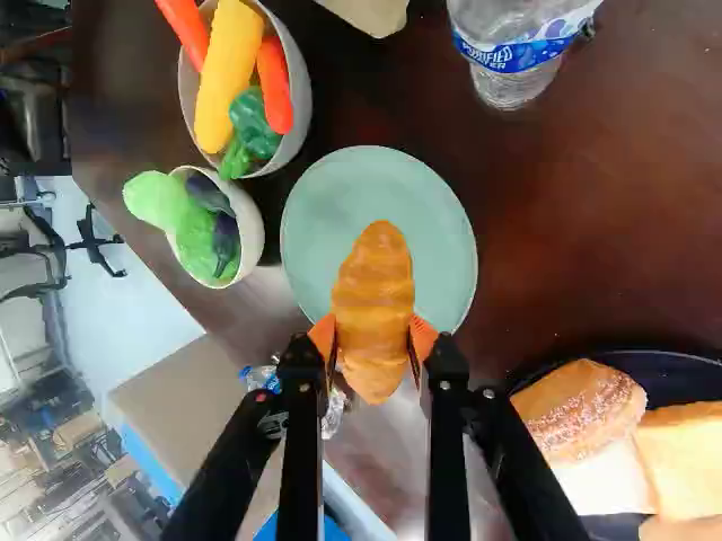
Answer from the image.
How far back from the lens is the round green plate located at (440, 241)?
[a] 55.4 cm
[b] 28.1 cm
[b]
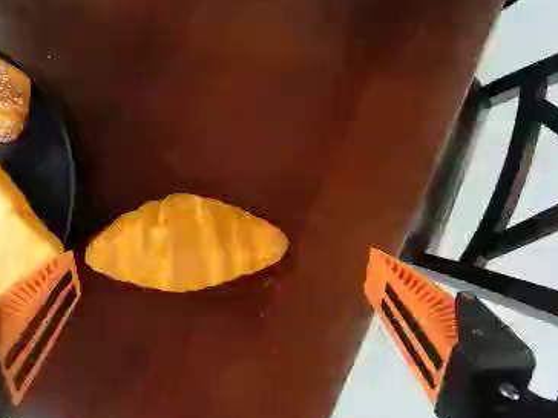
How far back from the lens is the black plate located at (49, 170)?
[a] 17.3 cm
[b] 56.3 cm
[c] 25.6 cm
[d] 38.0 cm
[c]
